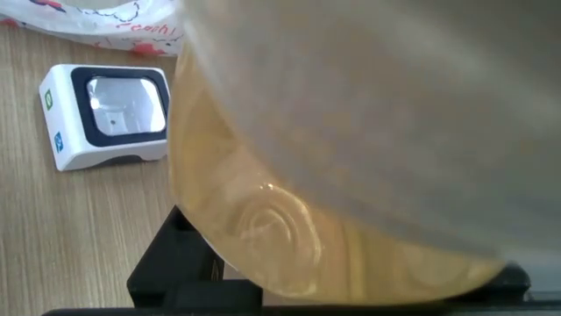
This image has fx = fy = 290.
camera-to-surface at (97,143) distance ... 0.280m
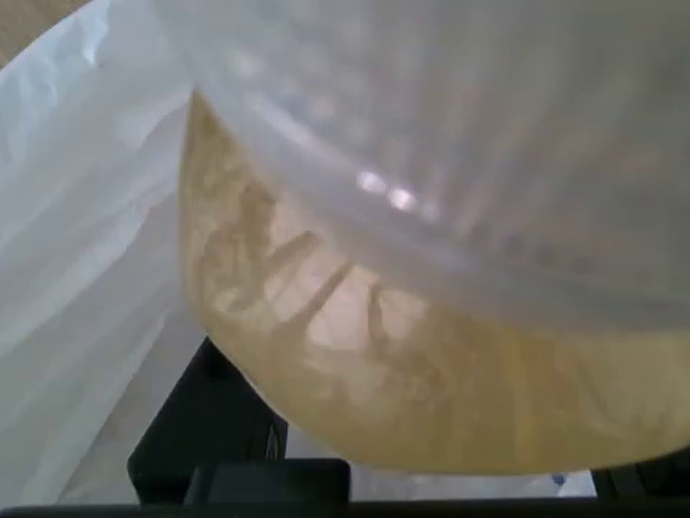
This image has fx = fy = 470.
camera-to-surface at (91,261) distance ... 0.163m
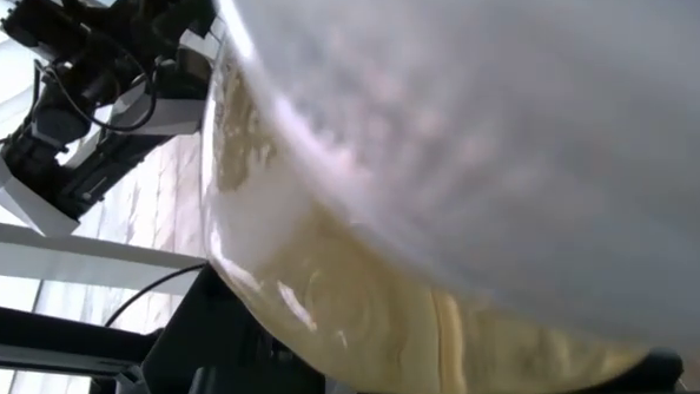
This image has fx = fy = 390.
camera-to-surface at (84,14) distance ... 0.520m
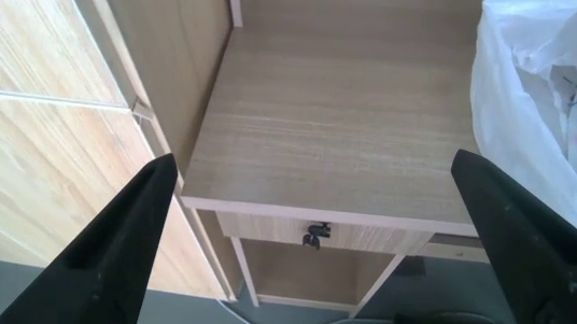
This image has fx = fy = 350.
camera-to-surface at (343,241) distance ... 0.499m
